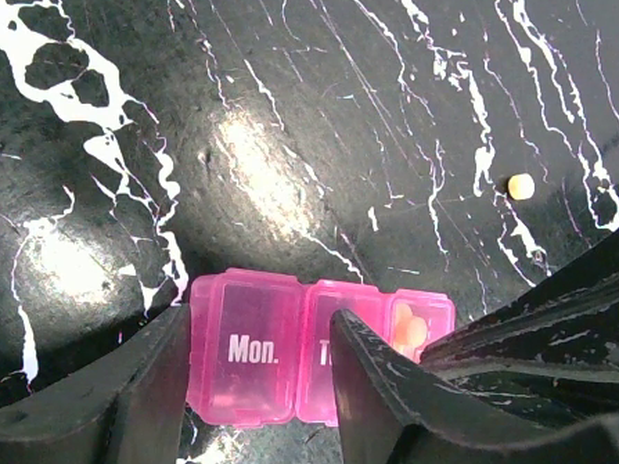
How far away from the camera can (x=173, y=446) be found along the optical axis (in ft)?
0.407

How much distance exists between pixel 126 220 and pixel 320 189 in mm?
65

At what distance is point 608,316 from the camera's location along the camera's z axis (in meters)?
0.104

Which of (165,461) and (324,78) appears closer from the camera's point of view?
(165,461)

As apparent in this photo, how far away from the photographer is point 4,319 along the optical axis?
0.127 m

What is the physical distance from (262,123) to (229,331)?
2.73 inches

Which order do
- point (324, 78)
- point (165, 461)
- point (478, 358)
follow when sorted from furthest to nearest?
point (324, 78), point (478, 358), point (165, 461)

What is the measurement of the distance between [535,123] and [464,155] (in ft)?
0.157

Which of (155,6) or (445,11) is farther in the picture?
(445,11)

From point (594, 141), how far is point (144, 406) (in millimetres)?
251

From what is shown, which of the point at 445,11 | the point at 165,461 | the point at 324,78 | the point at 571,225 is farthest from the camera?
the point at 571,225

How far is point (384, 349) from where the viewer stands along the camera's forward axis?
11.2cm

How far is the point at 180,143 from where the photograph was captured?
0.511 ft

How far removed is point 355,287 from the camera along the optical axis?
0.158 m

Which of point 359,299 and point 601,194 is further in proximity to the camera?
point 601,194

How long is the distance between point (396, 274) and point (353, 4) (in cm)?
9.7

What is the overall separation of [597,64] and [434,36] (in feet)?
0.354

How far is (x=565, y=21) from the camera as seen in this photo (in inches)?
10.31

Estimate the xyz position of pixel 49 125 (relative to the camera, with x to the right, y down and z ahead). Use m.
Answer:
(-0.068, -0.028, 0.136)

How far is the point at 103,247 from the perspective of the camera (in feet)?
0.464

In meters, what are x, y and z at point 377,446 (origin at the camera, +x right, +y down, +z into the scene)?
(0.011, 0.036, 0.090)

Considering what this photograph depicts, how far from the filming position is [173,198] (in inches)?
6.03

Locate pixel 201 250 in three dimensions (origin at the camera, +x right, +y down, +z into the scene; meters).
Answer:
(-0.032, 0.005, 0.156)
